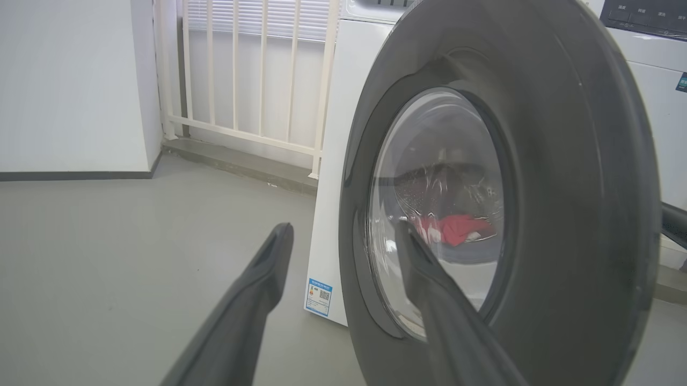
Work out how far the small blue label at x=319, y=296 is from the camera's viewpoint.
26.6in.
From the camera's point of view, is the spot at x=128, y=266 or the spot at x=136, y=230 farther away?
The spot at x=136, y=230.
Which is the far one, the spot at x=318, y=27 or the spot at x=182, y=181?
The spot at x=182, y=181.
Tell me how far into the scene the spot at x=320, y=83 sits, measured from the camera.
45.9in.
